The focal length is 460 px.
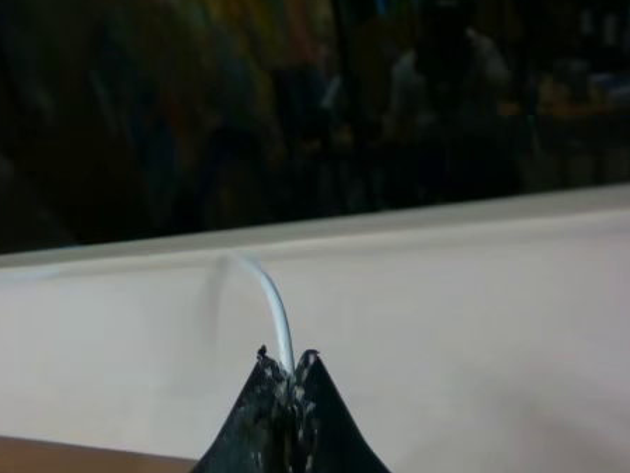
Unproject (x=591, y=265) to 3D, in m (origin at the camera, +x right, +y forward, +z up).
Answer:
(0.262, 0.452, -0.028)

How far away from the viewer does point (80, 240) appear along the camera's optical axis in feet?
2.382

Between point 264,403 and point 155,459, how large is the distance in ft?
2.658

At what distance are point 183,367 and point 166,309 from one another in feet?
0.321

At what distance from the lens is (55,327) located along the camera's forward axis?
27.56 inches

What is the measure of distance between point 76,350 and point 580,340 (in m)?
0.697

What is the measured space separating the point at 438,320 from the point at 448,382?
85 mm

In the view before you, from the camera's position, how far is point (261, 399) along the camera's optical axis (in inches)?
3.08

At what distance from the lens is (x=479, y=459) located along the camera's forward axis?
1.913 ft

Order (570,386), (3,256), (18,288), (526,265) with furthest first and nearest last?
(3,256) → (18,288) → (570,386) → (526,265)

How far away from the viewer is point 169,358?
2.148 ft

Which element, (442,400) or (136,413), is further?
(136,413)

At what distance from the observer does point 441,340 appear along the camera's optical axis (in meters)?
0.527

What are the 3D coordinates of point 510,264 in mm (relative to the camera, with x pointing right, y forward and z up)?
(194, 472, -28)

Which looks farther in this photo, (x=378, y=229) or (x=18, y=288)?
(x=18, y=288)

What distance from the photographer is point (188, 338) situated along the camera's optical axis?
0.628 meters

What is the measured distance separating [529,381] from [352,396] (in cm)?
20.7

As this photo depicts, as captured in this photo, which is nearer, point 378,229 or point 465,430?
point 378,229

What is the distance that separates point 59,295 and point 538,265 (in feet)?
2.115

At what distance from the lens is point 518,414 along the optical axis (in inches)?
21.31

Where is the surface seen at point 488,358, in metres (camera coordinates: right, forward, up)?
(0.191, 0.521, -0.135)

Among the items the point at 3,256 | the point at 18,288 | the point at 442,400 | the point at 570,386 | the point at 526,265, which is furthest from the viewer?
the point at 3,256

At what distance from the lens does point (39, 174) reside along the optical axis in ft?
2.313
